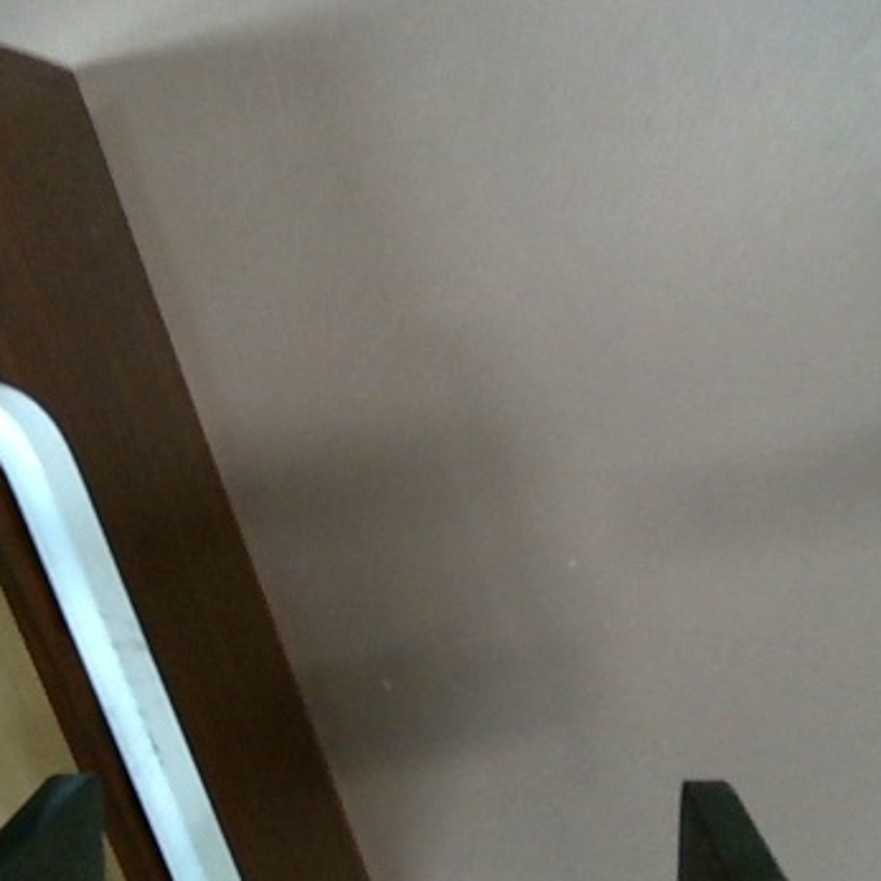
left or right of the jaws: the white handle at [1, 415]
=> Left
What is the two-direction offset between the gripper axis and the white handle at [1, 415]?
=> Left: 2.8 inches / up: 2.7 inches
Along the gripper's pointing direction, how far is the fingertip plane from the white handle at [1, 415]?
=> 0.8 inches
